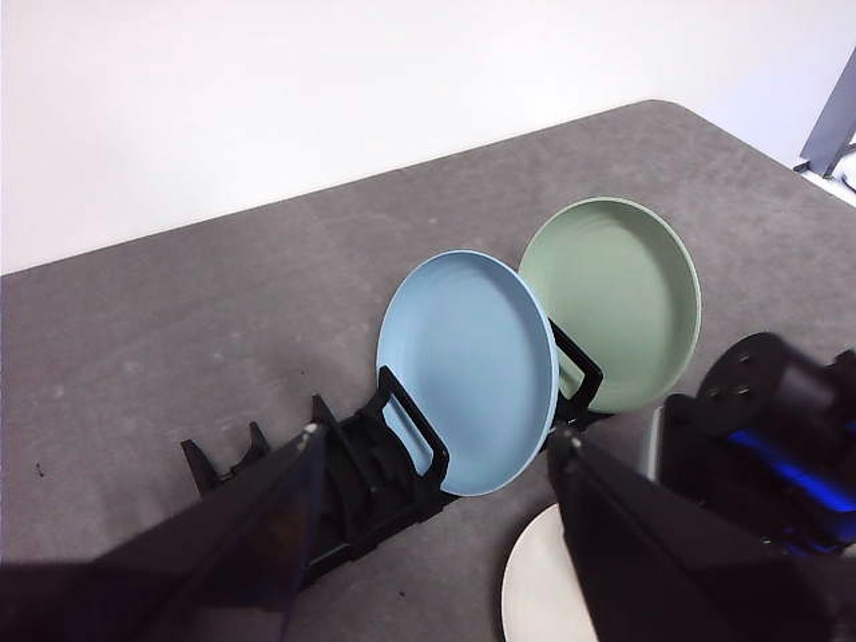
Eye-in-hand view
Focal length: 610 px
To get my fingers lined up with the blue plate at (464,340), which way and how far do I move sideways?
Right 23 millimeters
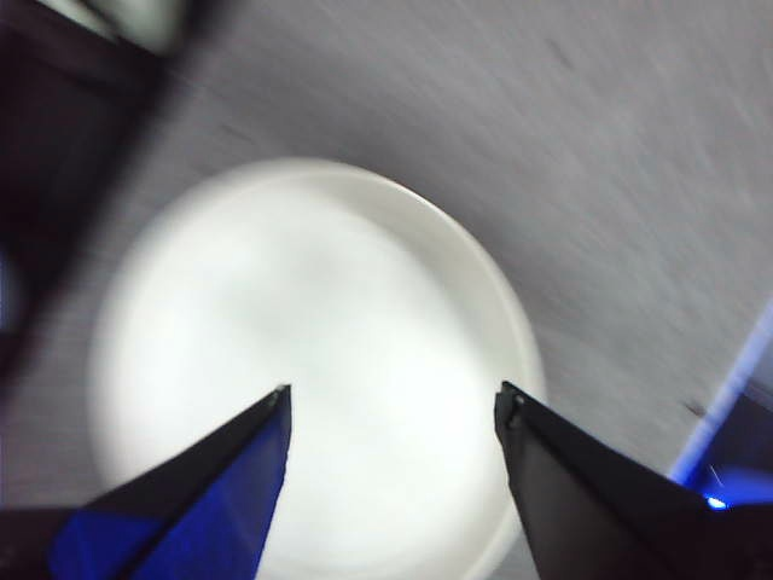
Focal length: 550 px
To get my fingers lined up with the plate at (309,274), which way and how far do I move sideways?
Left 42 millimeters
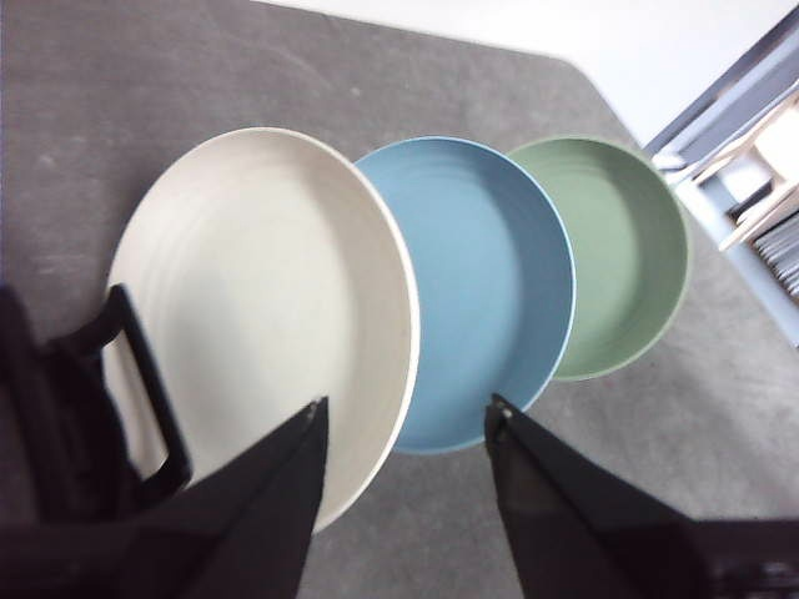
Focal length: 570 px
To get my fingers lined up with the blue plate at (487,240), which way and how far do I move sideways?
Right 52 millimeters
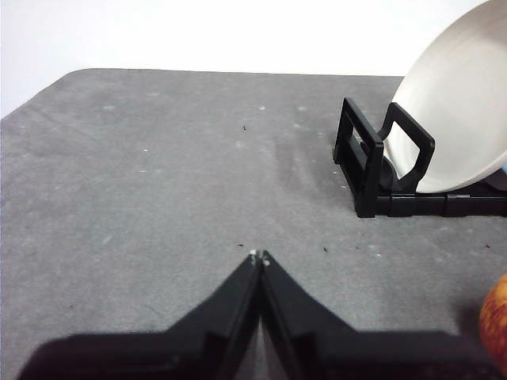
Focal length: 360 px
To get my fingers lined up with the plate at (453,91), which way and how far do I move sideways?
Right 209 millimeters
